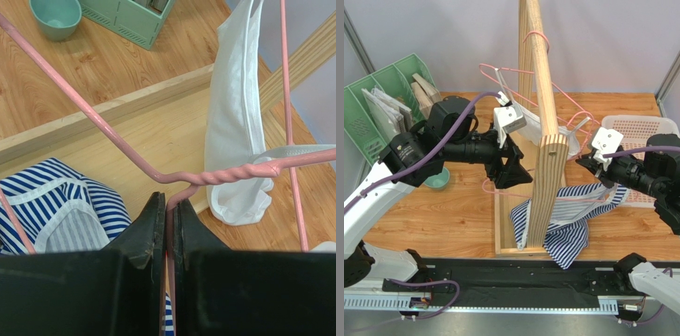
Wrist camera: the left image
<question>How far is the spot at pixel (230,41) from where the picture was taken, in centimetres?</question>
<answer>34.9 cm or so.</answer>
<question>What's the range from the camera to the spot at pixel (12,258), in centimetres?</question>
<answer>The depth is 3.5 cm.</answer>
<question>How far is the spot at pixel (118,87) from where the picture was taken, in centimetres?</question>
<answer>Its depth is about 58.3 cm.</answer>
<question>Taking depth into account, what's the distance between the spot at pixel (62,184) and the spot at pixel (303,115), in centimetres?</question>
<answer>About 59.0 cm apart.</answer>
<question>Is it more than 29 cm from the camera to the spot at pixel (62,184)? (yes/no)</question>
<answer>Yes.</answer>
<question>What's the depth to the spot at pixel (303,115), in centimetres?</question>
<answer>I'd estimate 72.0 cm.</answer>
